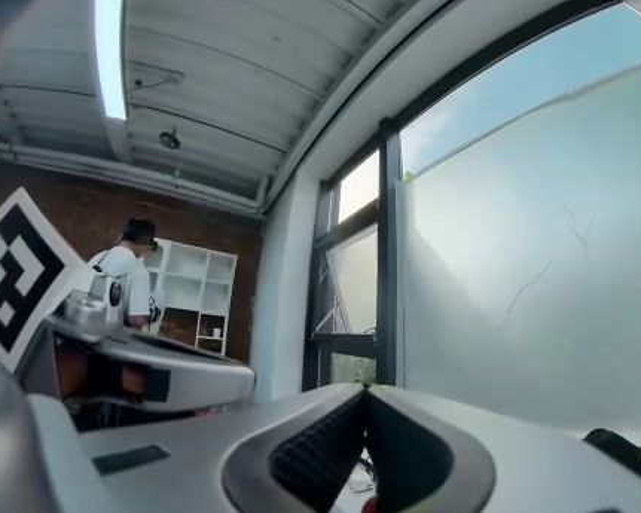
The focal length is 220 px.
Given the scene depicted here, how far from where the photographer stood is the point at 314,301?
5.822ft

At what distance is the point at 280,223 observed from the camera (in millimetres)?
2210

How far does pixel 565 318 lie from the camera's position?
0.396 m

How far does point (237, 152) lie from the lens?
7.519 feet

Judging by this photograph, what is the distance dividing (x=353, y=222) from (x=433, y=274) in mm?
744

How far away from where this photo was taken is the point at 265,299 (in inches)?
84.13

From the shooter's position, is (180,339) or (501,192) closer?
(501,192)

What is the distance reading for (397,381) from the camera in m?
0.893

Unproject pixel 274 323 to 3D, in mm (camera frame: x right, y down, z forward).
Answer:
(-366, 509, 1715)

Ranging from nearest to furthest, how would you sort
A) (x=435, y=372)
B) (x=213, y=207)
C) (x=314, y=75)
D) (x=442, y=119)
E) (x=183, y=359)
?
(x=183, y=359)
(x=435, y=372)
(x=442, y=119)
(x=314, y=75)
(x=213, y=207)

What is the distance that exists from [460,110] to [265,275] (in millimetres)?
2137

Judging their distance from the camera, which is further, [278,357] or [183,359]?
[278,357]

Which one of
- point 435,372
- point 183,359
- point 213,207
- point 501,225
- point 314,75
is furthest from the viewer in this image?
point 213,207

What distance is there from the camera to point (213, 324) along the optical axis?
225.1 centimetres

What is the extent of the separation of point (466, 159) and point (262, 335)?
6.629 ft

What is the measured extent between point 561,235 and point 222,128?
8.323 feet

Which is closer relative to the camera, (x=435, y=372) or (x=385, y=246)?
(x=435, y=372)

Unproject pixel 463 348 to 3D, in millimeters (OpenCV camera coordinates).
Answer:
(528, 347, 688)

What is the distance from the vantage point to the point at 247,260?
278.8 cm

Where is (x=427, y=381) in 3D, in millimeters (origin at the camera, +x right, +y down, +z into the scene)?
(438, 534, 791)

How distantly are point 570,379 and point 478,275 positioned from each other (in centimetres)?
48.1

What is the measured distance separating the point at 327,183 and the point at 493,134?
5.263 feet

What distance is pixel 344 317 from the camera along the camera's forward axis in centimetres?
156.6
